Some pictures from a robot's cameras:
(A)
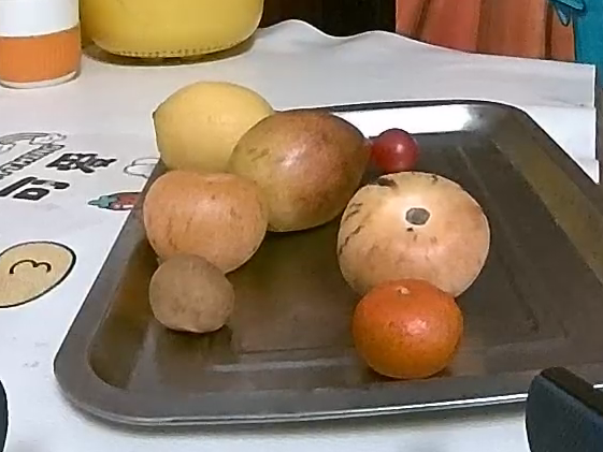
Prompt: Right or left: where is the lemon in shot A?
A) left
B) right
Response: A) left

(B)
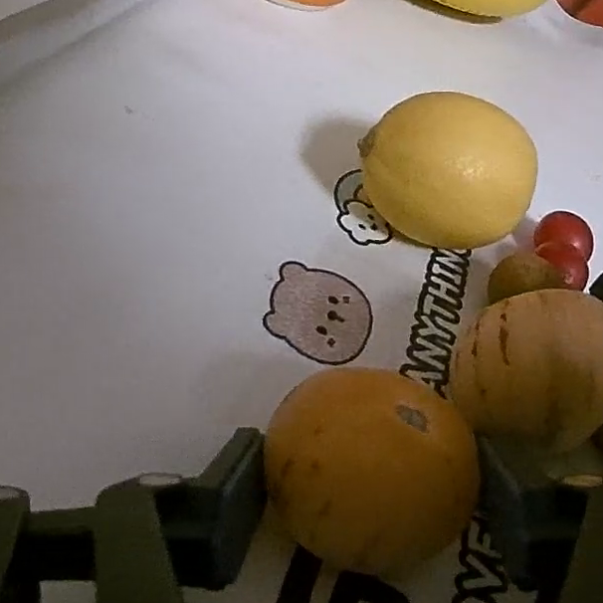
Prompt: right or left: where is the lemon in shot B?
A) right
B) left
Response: A) right

